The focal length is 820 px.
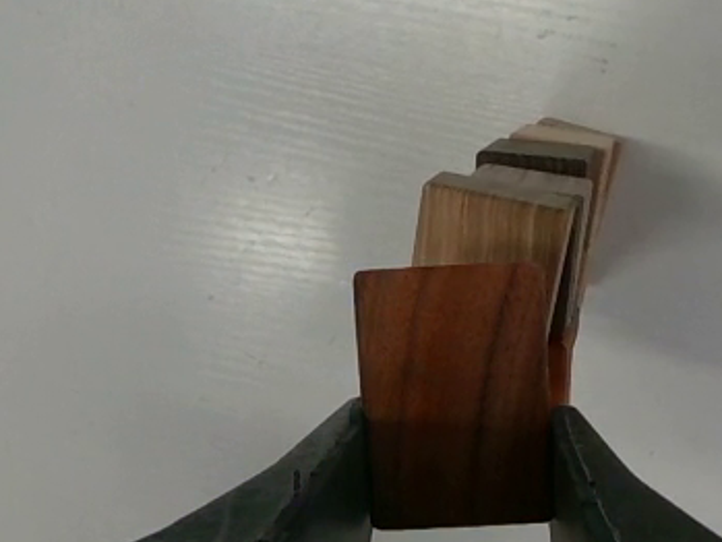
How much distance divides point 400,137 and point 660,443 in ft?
0.502

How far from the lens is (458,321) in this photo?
0.417ft

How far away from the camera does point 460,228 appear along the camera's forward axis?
16.5 centimetres

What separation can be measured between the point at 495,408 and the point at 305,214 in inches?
8.18

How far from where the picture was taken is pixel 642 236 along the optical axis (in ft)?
0.919

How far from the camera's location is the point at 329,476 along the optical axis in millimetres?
108

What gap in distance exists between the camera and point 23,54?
0.352 meters

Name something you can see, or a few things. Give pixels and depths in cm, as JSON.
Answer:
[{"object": "reddish-brown block", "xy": [458, 394], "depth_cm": 12.8}]

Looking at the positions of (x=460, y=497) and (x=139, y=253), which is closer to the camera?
(x=460, y=497)

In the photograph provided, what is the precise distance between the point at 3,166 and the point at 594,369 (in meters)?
0.260

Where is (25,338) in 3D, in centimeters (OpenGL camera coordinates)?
(-15.0, -3.1, -39.5)

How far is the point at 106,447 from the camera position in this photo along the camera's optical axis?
0.397 metres

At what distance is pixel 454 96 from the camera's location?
0.958ft

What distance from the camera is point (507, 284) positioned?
12.5 centimetres

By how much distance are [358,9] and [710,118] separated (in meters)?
0.128

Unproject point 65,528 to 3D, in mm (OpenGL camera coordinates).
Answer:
(-145, -128, -422)

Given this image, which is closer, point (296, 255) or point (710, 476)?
point (710, 476)

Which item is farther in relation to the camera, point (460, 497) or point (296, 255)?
point (296, 255)
